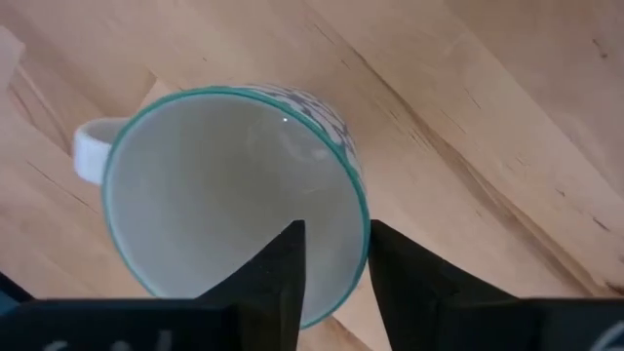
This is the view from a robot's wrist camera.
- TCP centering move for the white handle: 8.8 centimetres to the left; 3.1 centimetres up
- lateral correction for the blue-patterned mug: 6.2 centimetres to the left
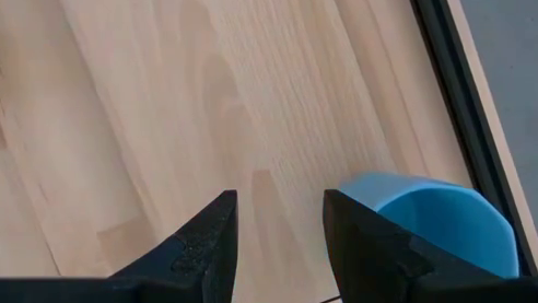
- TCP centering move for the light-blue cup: 11.2 centimetres to the right; 6.7 centimetres down
